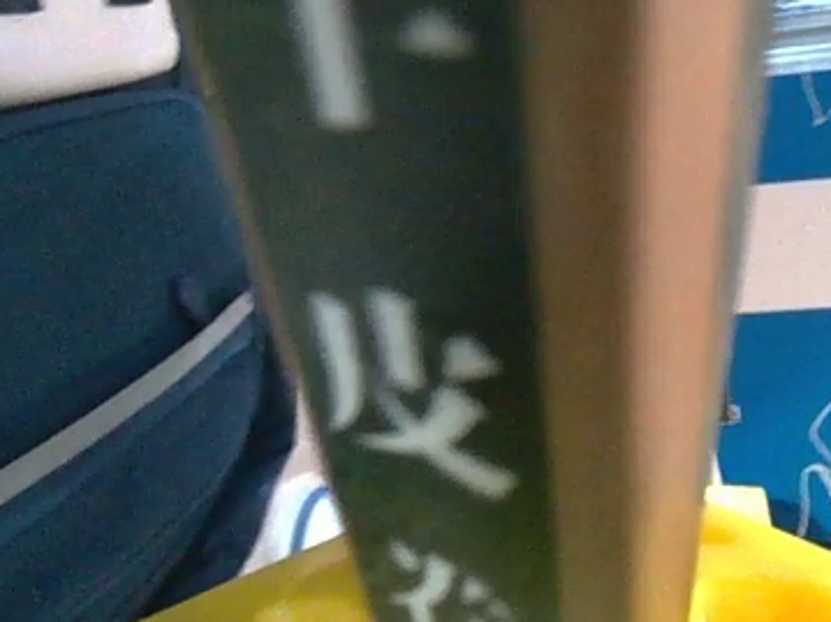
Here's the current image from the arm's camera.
the large navy-blue fabric backpack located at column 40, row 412 left/right of gripper:
Left
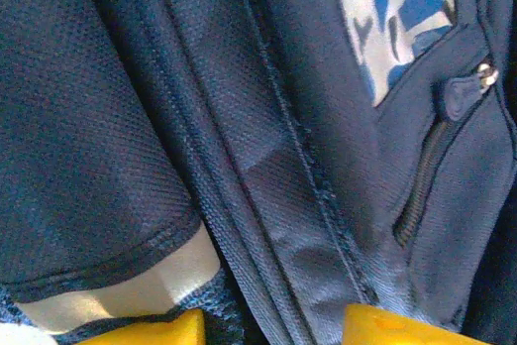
the backpack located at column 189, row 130 left/right of gripper:
Left
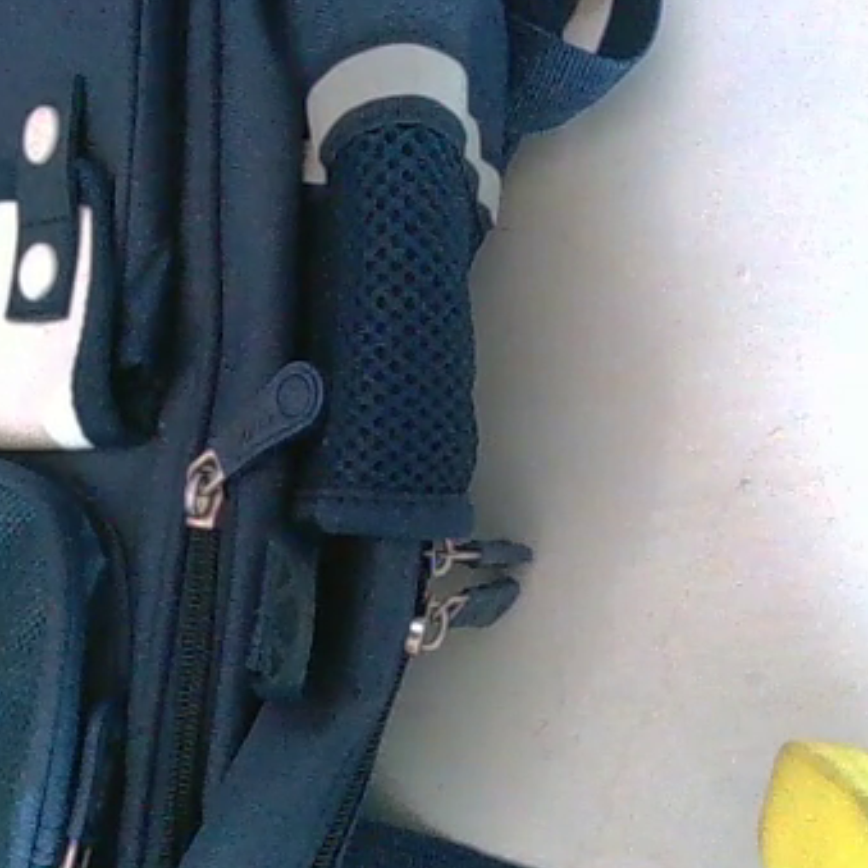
the backpack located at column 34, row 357 left/right of gripper:
Left
